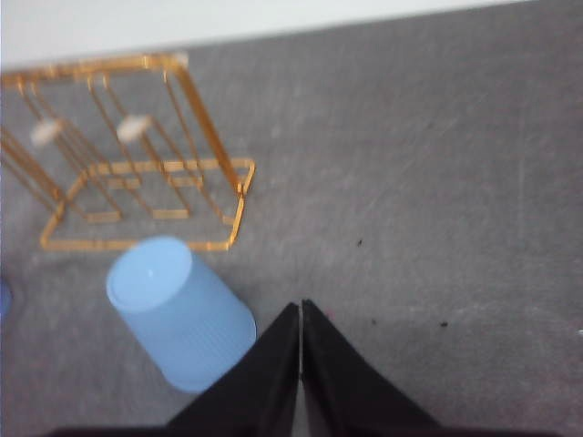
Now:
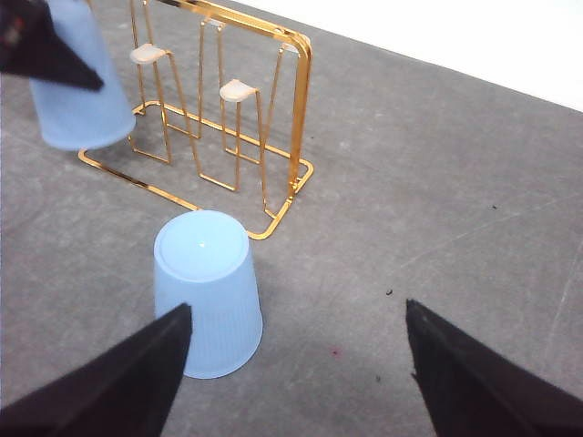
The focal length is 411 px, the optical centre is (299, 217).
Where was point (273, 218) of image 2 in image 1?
[233, 224]
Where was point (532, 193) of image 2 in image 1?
[461, 98]
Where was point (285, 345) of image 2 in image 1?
hidden
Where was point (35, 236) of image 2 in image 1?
[27, 331]
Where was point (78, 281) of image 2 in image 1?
[78, 353]
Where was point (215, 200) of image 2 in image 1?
[175, 231]
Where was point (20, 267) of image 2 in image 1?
[23, 363]
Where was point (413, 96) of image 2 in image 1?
[323, 60]
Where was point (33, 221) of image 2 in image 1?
[21, 319]
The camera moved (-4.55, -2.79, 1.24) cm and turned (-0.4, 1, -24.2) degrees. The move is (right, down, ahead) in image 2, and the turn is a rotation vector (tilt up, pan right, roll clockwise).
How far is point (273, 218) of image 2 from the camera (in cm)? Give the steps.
In image 1: (233, 224)
Lens distortion: small
With the camera's turn undone = (233, 224) rotated by (0.4, -1, 24.2) degrees = (229, 192)
Disparity in x = 229 - 273 = -44 px
Pixels from centre = 229 - 299 = -70 px
Depth = (focal length * move right - pixels from centre * move ahead) / disparity = (411 * (-4.55) - (-70) * 1.24) / (-44) = (-1870.05 - (-86.8)) / (-44) = -1783.25 / (-44) = 40.5 cm
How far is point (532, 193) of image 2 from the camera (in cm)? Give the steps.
In image 1: (461, 98)
Lens distortion: small
With the camera's turn undone = (461, 98) rotated by (0.4, -1, 24.2) degrees = (488, 171)
Disparity in x = 488 - 532 = -44 px
Pixels from centre = 488 - 299 = 189 px
Depth = (focal length * move right - pixels from centre * move ahead) / disparity = (411 * (-4.55) - 189 * 1.24) / (-44) = (-1870.05 - 234.36) / (-44) = -2104.41 / (-44) = 47.8 cm
